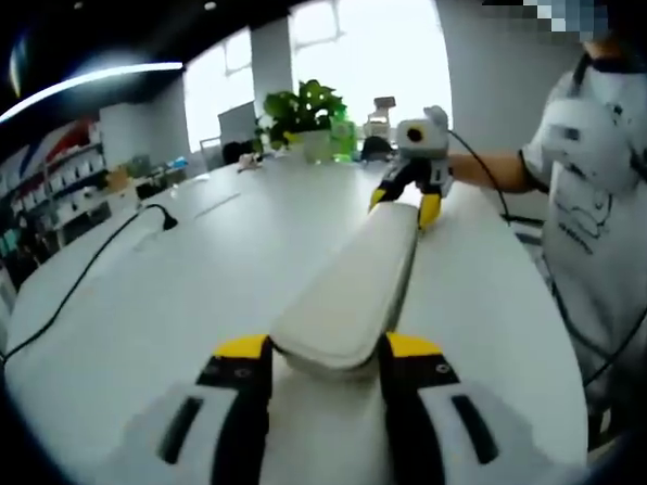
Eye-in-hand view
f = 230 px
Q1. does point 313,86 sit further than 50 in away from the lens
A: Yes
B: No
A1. B: No

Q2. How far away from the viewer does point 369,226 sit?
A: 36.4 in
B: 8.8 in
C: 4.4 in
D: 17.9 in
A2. B: 8.8 in

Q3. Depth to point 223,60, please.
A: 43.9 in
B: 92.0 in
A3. B: 92.0 in

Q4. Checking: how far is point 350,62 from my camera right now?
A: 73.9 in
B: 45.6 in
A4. A: 73.9 in

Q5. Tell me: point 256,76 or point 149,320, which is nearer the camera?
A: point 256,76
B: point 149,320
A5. B: point 149,320

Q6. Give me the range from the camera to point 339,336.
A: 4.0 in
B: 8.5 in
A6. A: 4.0 in

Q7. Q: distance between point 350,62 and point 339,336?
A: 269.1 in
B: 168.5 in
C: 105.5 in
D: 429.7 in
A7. C: 105.5 in

